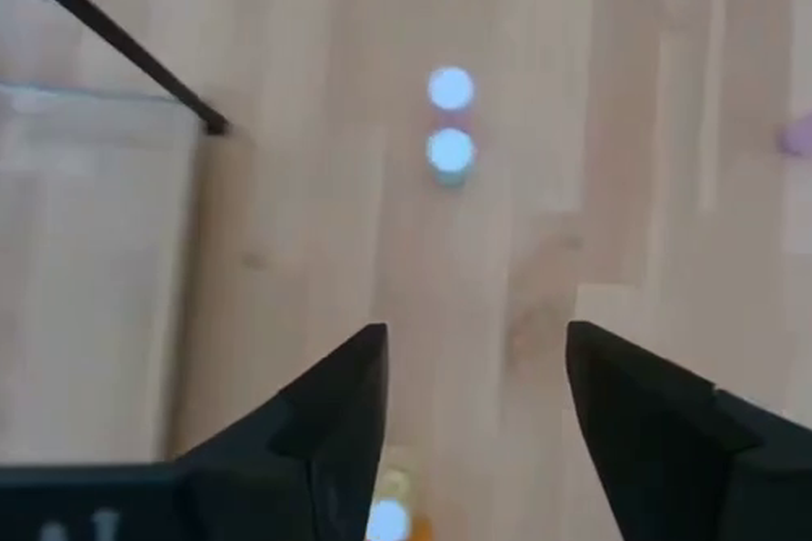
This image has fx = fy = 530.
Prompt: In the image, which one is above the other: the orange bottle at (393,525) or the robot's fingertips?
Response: The robot's fingertips.

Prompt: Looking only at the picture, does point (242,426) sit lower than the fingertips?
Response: Yes.

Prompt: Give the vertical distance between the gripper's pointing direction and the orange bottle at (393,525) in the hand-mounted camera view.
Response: Down by 7.7 in.

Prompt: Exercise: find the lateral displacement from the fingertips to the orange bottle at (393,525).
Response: Left by 1.2 in.

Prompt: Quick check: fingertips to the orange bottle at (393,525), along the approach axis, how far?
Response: 5.2 in.

